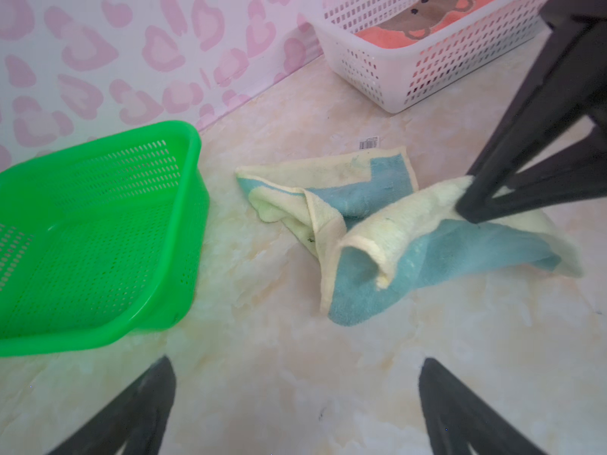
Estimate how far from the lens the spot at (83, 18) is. 34.5 cm
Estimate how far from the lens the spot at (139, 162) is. 35.8 cm
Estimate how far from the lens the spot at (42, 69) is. 35.0 cm
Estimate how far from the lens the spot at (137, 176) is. 37.3 cm
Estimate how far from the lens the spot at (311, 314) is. 26.2 cm
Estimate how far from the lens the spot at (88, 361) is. 28.6 cm
